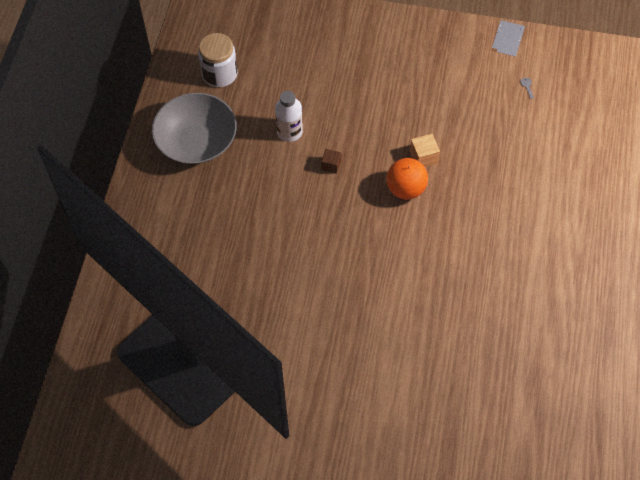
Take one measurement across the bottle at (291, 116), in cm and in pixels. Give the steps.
True span ≈ 5.0 cm
Endpoints: (276, 116), (301, 116)
Span in the image = 301 − 276 = 25 px
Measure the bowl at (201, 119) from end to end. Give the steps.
True span ≈ 16.0 cm
Endpoints: (166, 155), (221, 101)
Span in the image = √((221 − 166)² + (155 − 101)²) = 77 px
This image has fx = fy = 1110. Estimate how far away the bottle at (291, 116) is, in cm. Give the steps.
Distance from the camera = focal length × true span / span in the image = 1110 × 5.0 / 25 = 222.0 cm
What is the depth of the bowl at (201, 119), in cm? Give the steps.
Distance from the camera = focal length × true span / span in the image = 1110 × 16.0 / 77 = 230.6 cm
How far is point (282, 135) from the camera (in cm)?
225.9
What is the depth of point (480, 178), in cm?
222.6
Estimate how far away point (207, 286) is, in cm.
211.8
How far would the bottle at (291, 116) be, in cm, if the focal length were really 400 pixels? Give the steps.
Distance from the camera = focal length × true span / span in the image = 400 × 5.0 / 25 = 80.0 cm
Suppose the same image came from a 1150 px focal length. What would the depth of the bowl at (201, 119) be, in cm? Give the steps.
Distance from the camera = focal length × true span / span in the image = 1150 × 16.0 / 77 = 239.0 cm
